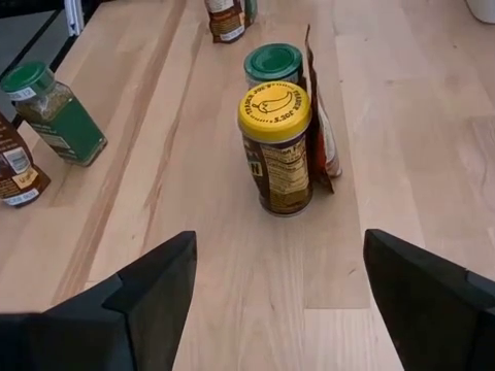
The correct sideways move for the gripper to line up with the orange packet near (322, 123) is to the right.
In image terms, the vertical direction the orange packet near (322, 123) must move to reach the green-lidded jar near (271, 63) is up.
Vertical direction in the photo, the green-lidded jar near (271, 63) to the yellow-lidded jar near (275, 144): down.
